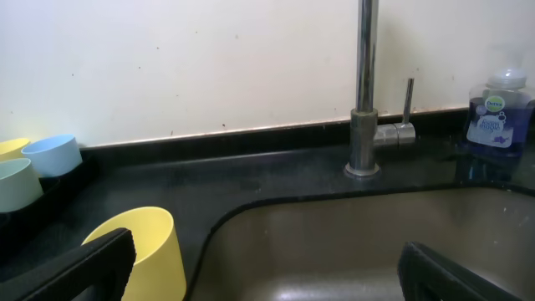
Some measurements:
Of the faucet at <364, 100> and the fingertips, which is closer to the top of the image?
the faucet at <364, 100>
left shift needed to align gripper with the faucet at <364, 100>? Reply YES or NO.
NO
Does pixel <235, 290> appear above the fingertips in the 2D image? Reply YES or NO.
NO
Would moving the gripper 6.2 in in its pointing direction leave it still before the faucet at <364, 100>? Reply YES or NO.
YES
